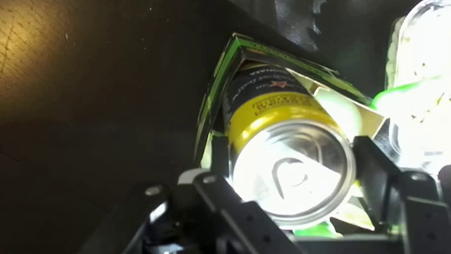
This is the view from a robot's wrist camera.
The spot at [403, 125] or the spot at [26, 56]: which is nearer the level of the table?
The spot at [26, 56]
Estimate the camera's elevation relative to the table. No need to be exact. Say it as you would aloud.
Thirty-four centimetres
